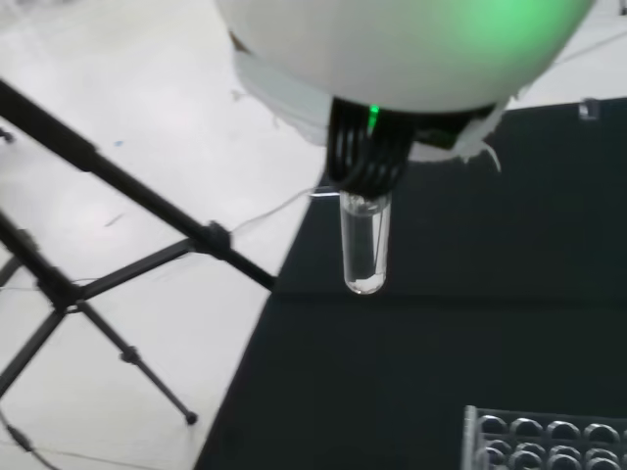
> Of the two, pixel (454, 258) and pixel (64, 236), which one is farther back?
pixel (64, 236)
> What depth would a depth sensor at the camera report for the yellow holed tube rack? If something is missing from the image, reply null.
null
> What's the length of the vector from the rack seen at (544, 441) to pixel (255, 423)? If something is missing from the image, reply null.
25.9 cm
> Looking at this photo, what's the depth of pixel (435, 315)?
60.1 cm
